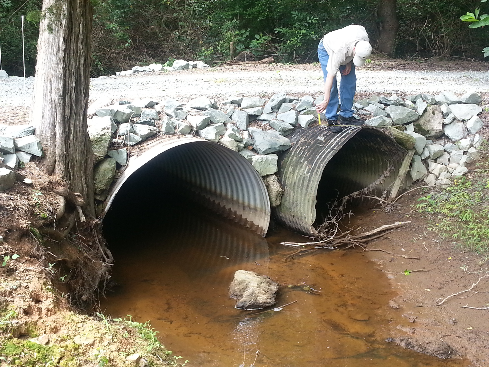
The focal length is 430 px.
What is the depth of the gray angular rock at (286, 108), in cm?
585.9
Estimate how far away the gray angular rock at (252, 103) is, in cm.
592.2
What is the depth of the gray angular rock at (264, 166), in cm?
536.3
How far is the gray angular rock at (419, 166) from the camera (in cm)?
583.2
